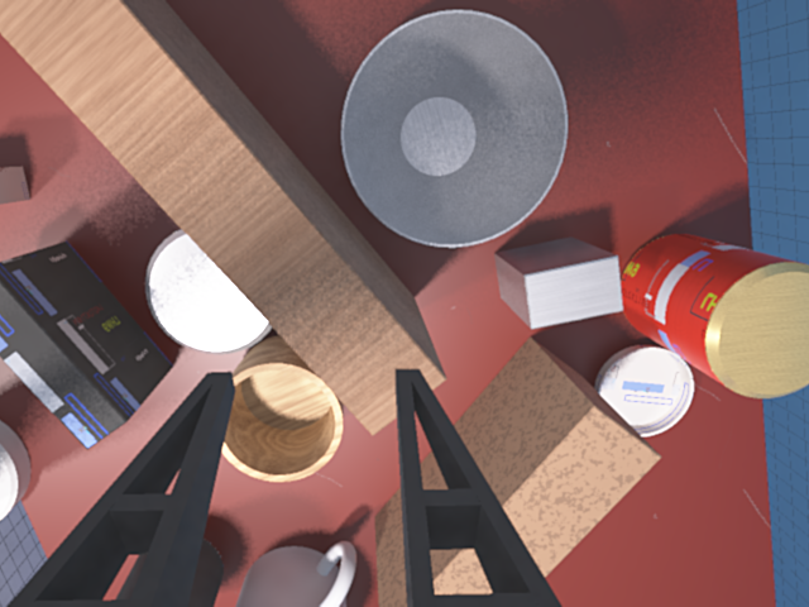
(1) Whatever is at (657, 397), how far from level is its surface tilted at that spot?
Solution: approx. 0°
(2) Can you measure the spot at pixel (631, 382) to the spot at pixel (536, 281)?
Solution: approx. 5.9 in
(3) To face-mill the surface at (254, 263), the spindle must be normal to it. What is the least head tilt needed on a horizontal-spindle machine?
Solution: approx. 90°
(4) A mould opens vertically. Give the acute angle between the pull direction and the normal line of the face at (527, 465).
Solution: approx. 90°
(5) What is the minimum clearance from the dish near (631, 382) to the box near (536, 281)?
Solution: approx. 2.3 in
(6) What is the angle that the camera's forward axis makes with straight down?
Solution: approx. 16°
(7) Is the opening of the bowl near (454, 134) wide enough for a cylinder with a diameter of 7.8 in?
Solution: nope
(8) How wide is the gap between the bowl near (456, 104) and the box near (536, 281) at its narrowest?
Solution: approx. 1.0 in
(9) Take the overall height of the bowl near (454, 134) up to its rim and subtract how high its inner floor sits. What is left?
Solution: approx. 2.5 in
